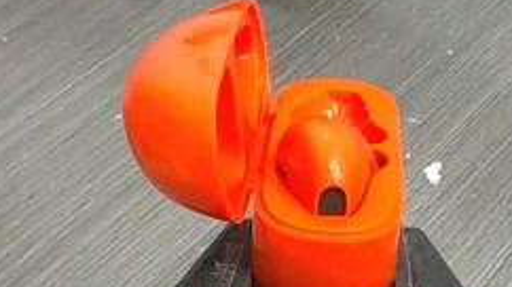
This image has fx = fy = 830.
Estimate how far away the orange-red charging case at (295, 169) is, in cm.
11.4
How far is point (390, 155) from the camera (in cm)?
12.2
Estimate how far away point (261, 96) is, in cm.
12.6
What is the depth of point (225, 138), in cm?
11.1
